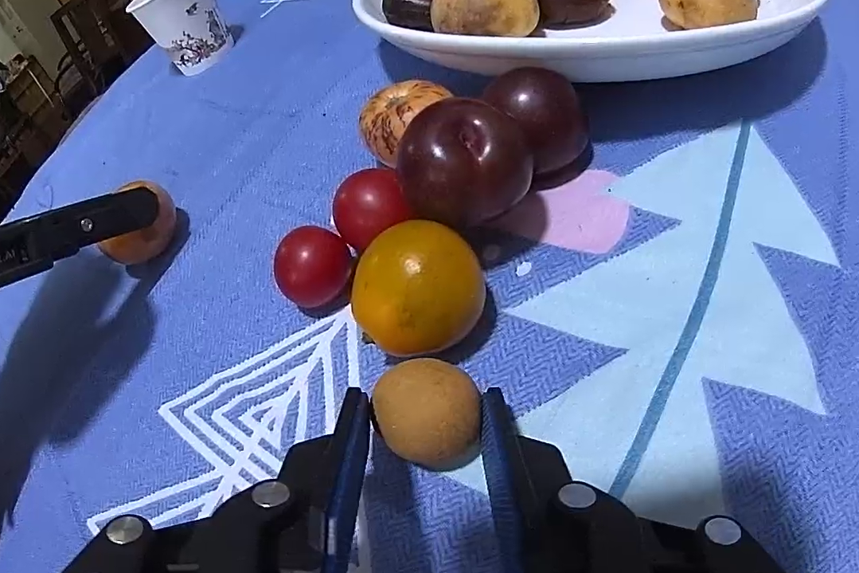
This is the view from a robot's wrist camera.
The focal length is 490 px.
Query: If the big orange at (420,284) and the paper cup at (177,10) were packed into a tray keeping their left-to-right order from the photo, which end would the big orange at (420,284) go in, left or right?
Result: right
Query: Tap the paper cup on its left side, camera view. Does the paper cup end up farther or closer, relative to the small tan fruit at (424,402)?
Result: closer
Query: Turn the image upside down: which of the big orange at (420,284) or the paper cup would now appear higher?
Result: the big orange
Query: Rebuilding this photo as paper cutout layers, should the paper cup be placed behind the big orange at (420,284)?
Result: yes
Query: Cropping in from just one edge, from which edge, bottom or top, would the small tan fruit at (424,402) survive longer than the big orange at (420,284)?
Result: top
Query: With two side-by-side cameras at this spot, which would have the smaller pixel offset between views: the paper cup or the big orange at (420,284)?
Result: the paper cup
